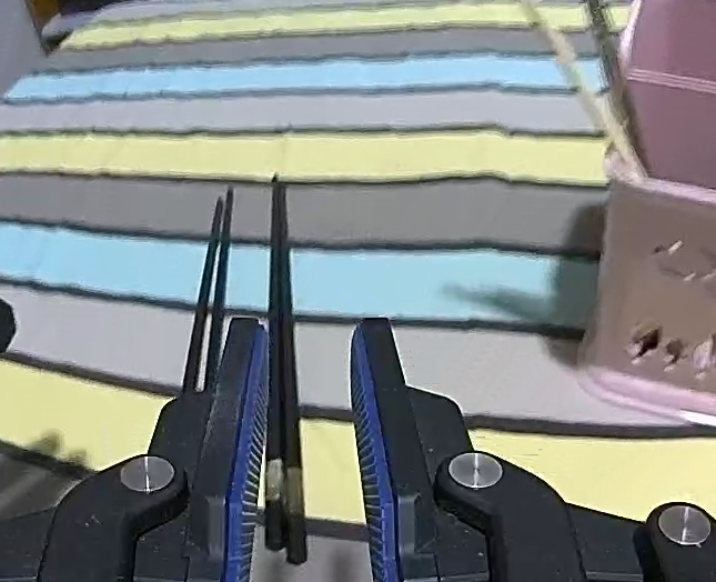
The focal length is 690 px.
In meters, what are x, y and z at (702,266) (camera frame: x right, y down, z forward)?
(0.115, -0.004, 0.208)

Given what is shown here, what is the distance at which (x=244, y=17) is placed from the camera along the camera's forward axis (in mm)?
596

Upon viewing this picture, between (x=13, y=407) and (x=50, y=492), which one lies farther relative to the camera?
(x=13, y=407)

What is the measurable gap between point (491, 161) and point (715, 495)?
23.2 cm

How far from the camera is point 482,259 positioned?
338mm

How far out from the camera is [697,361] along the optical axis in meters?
0.241

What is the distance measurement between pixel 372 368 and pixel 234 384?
22 mm

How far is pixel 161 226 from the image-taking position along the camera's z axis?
15.41 inches

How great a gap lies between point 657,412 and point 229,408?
22.0 cm

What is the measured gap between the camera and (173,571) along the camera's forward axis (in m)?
0.070

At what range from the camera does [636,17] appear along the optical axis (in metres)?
0.218

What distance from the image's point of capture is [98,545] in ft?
0.226

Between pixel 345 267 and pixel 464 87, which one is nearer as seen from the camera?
pixel 345 267

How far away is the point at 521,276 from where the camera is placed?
32.6 cm

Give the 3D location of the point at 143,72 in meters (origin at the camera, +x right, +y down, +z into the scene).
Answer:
(-0.182, -0.183, 0.540)

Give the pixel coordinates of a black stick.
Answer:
(275, 344)

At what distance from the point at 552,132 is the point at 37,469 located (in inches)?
13.47
